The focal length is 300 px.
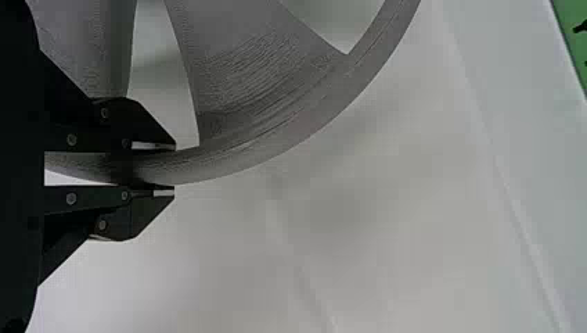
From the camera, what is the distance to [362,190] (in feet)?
1.021

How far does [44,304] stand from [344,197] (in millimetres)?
260

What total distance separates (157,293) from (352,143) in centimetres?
22.6

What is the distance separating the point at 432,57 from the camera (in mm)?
355

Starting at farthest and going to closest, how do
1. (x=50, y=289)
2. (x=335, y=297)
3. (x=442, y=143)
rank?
(x=442, y=143) → (x=335, y=297) → (x=50, y=289)

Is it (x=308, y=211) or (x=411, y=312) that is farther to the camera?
(x=411, y=312)

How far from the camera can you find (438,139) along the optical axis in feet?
1.142

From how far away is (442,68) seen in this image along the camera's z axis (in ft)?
1.174

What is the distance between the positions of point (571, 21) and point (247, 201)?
0.505m

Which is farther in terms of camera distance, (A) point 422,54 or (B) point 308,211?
(A) point 422,54

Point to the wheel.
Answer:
(305, 118)

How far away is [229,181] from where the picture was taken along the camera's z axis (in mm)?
269

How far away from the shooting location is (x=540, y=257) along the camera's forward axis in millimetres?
388

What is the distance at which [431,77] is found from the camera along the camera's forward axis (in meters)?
0.351

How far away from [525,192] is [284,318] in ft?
1.145

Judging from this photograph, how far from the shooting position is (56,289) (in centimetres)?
22.2

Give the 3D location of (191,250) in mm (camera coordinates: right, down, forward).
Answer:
(-88, 69, 255)

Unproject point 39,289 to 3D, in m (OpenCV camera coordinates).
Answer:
(-0.189, 0.089, 0.219)
